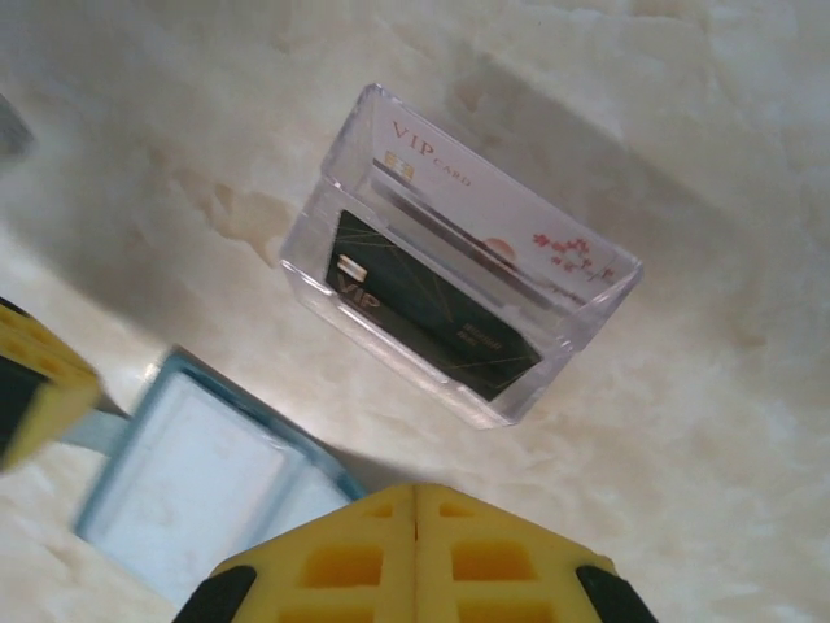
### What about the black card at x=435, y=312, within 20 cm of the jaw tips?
yes

